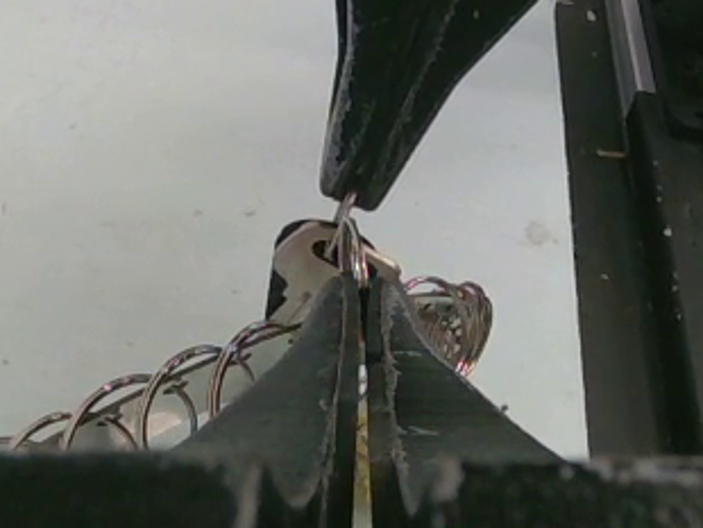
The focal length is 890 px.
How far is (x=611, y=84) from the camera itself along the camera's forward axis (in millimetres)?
479

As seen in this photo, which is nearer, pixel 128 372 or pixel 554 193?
pixel 128 372

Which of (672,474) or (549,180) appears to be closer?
(672,474)

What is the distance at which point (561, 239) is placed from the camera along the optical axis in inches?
14.99

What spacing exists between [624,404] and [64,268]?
0.215 m

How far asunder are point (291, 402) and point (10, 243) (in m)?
0.276

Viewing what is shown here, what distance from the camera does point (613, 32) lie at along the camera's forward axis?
505 millimetres

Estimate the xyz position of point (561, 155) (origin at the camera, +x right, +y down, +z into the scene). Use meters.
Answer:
(0.100, -0.052, 0.417)

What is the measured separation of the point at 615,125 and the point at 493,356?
18.1 cm

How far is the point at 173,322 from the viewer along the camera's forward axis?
0.325 metres

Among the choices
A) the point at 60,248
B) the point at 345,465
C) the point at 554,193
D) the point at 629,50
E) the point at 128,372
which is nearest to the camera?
the point at 345,465

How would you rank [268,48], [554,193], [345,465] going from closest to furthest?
[345,465], [554,193], [268,48]

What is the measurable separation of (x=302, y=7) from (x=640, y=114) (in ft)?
0.604

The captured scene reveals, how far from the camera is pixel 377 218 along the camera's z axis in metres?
0.373

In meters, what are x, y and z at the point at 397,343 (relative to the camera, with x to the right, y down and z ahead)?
(0.006, 0.009, 0.108)

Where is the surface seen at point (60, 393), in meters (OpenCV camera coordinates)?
(-0.096, 0.042, 0.300)

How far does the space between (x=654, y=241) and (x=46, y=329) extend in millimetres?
253

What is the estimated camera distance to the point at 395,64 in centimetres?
14.3

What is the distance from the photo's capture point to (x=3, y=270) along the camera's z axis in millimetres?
329

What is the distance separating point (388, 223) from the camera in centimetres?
37.2

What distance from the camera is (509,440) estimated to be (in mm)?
80

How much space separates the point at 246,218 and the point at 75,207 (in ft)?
0.220

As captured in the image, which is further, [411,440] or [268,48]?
[268,48]
